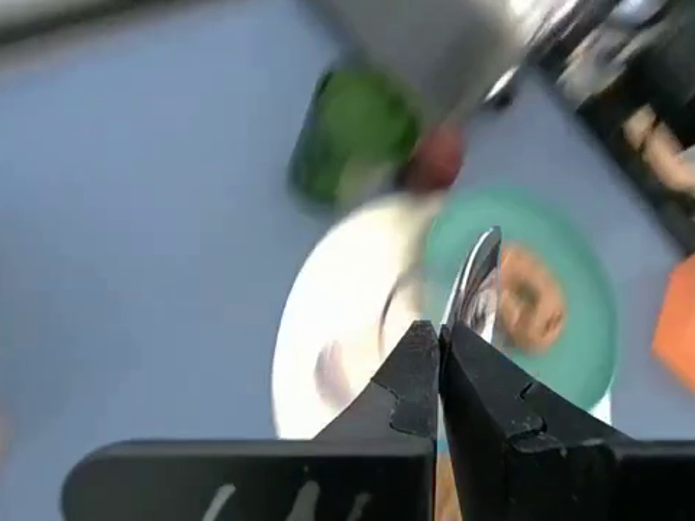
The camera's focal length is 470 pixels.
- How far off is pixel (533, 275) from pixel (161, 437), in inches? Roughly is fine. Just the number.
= 15
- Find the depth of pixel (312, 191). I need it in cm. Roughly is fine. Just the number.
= 42
